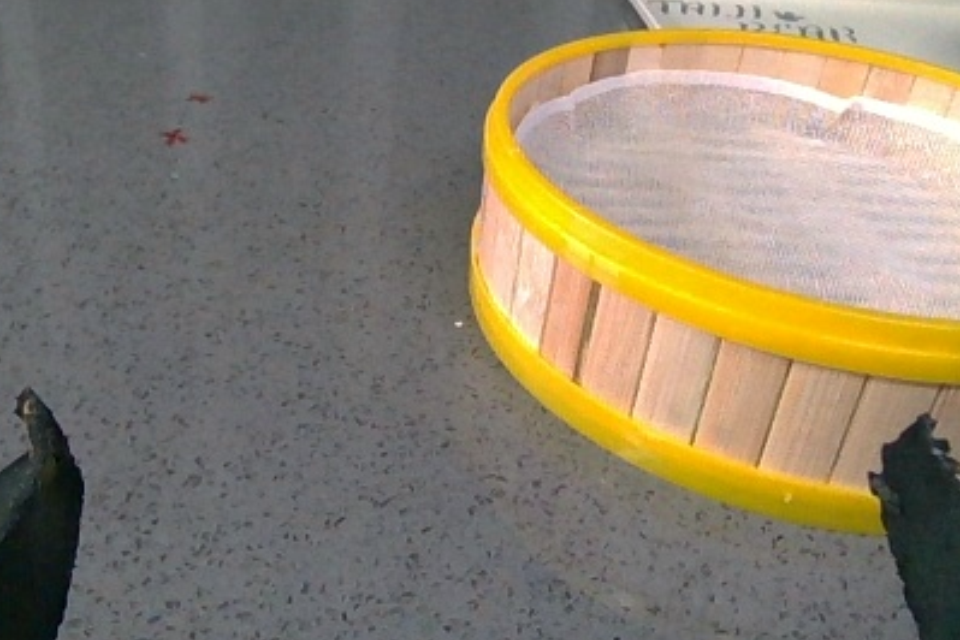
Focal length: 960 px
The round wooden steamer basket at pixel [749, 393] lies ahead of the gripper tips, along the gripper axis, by 12.1 cm.
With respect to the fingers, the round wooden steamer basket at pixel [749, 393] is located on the right.
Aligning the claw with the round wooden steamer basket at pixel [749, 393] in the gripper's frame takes 8.5 cm to the right and 8.2 cm down.
